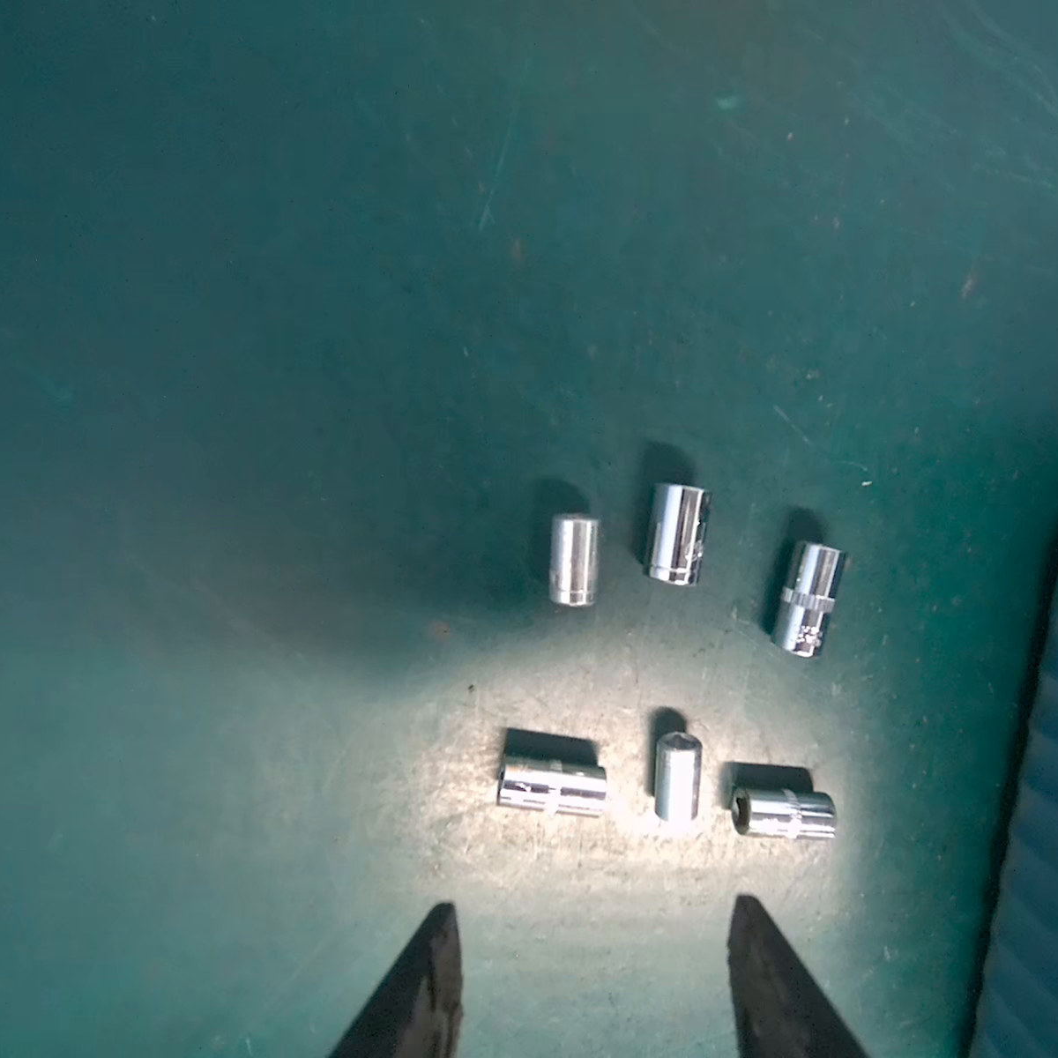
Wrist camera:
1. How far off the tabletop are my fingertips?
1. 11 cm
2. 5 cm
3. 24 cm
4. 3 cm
2
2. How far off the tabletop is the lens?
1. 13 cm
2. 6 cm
1
